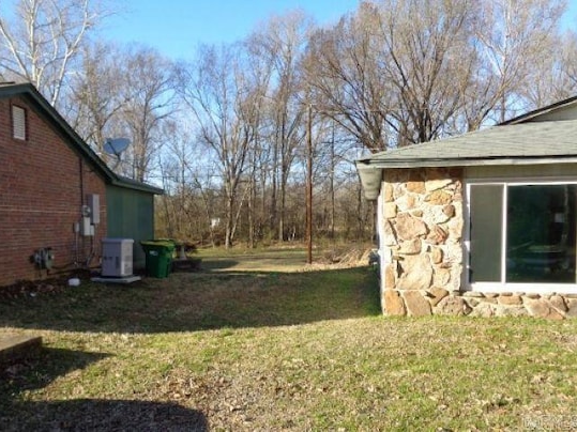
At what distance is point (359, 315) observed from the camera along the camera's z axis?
7716 mm

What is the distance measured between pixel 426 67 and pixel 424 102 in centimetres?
156

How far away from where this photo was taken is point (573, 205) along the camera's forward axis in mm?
7049

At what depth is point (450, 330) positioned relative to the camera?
6.19 metres

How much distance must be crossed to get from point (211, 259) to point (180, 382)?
16076 mm

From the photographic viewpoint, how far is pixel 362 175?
8.83 metres

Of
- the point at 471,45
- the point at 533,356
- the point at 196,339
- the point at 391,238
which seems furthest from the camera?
the point at 471,45

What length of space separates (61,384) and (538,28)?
24602 mm

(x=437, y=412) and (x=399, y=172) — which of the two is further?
(x=399, y=172)

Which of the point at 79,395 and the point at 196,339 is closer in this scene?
the point at 79,395

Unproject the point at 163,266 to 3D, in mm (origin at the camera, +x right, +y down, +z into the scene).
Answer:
(-3125, 1268, 12155)

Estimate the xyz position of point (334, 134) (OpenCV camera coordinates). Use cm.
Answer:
(272, -486, 2933)

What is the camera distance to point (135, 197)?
1471cm

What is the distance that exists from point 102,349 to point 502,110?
23566 millimetres

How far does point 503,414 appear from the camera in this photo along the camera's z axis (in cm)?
367

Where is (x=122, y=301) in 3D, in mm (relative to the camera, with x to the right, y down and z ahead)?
(-3008, 1542, 8805)

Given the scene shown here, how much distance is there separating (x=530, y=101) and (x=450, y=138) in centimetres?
1932

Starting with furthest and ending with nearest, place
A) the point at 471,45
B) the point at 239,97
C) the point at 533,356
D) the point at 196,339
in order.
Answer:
the point at 239,97 → the point at 471,45 → the point at 196,339 → the point at 533,356

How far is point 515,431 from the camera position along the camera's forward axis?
3.38 metres

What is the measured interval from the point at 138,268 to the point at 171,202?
17.4 m

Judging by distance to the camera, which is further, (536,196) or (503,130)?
(503,130)

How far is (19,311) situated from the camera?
731 cm

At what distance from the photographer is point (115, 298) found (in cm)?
895
